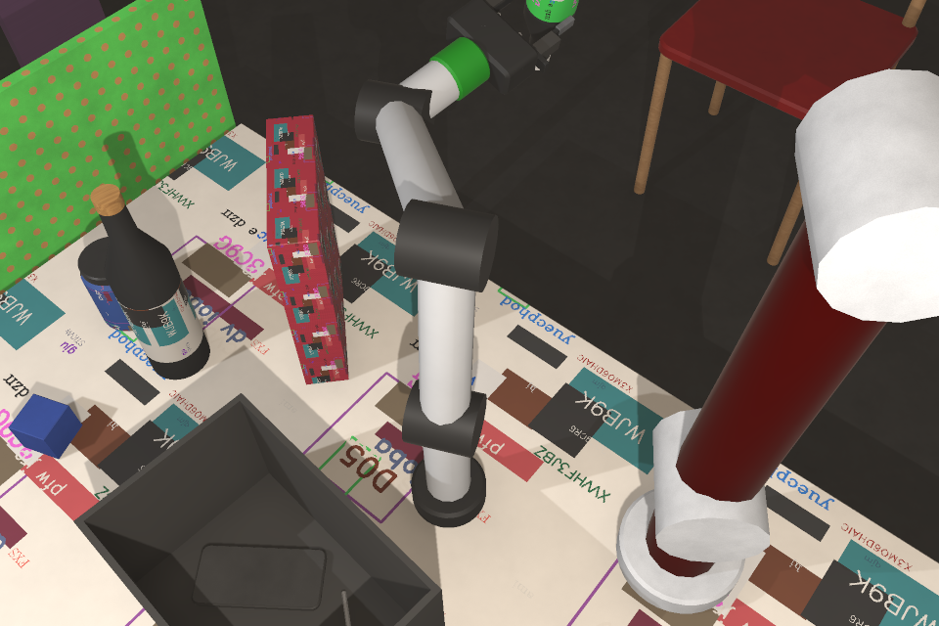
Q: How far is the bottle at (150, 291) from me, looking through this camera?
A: around 103.0cm
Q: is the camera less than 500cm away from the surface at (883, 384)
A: yes
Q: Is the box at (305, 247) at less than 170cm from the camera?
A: yes
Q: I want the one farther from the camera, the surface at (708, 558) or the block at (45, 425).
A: the block at (45, 425)
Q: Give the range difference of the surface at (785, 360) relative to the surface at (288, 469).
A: around -33.9cm
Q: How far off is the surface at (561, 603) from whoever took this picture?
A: around 99.7cm
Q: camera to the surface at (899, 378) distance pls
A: around 201.7cm
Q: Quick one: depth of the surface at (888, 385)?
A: around 200.5cm
